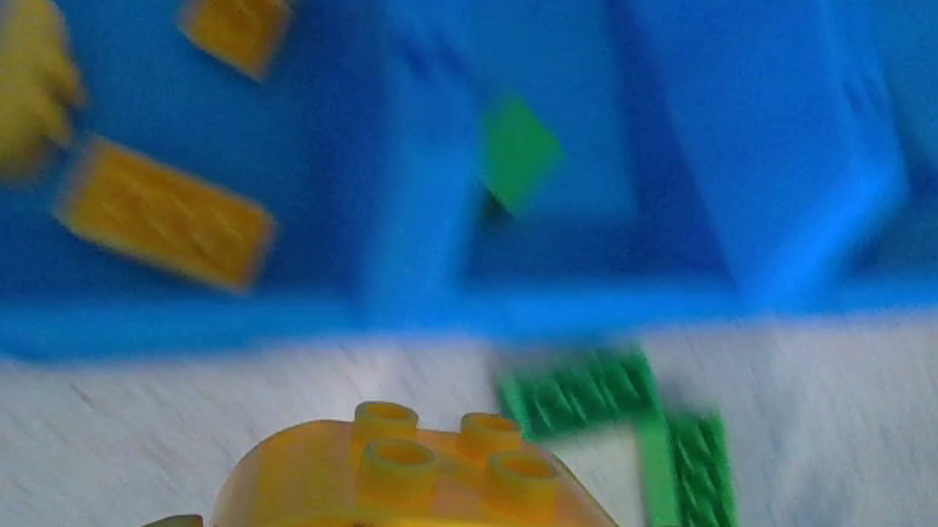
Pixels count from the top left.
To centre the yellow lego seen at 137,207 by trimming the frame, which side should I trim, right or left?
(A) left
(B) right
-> B
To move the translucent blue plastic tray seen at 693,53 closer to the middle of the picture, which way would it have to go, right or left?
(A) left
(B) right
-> A
